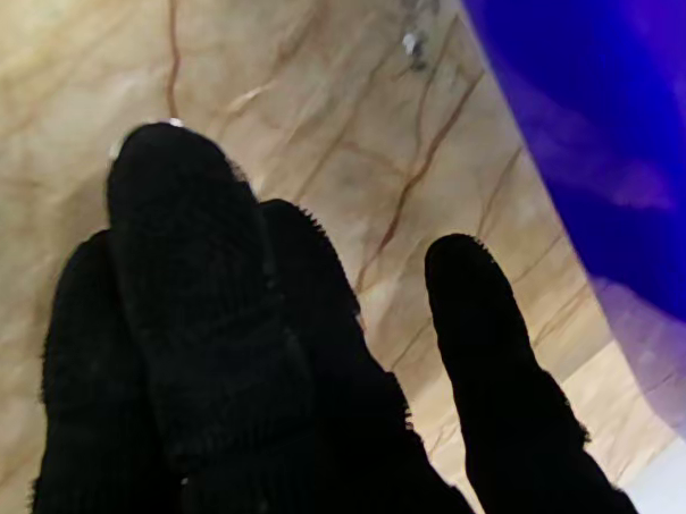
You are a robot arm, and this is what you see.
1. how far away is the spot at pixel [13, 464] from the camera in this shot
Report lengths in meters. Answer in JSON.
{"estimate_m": 0.139}
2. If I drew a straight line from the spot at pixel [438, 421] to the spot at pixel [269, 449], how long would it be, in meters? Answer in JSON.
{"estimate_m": 0.141}
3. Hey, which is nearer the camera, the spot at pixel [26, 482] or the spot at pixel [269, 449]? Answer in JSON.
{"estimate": "spot at pixel [269, 449]"}
